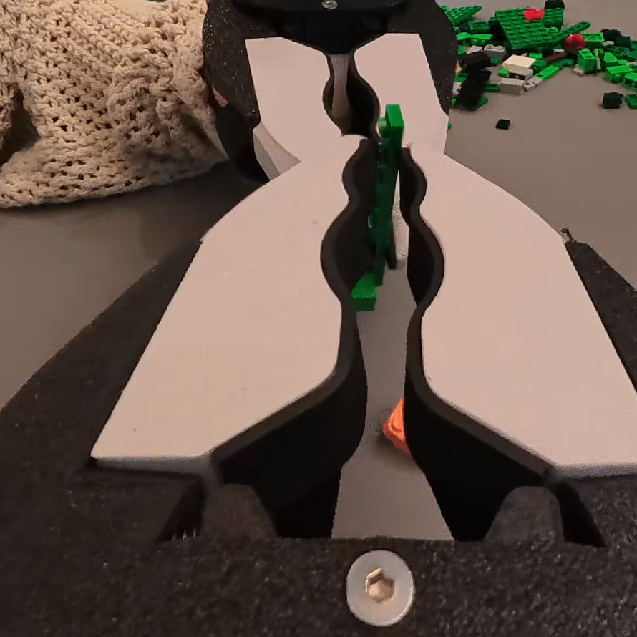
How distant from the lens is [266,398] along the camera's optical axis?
75mm

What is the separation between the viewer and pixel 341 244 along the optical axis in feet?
0.32

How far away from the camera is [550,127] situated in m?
0.34

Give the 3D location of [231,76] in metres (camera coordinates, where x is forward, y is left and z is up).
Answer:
(0.180, 0.028, 0.080)

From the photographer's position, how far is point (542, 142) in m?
0.33

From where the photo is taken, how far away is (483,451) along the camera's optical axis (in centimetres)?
7.0

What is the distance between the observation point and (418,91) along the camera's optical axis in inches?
7.03

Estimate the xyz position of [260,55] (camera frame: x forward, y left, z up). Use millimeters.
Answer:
(184, 19, 90)

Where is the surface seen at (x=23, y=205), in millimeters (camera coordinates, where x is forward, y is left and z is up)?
(367, 175, 74)

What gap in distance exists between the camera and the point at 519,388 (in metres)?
0.07

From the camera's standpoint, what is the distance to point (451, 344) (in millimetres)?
78

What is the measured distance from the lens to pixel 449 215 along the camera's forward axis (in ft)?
0.32
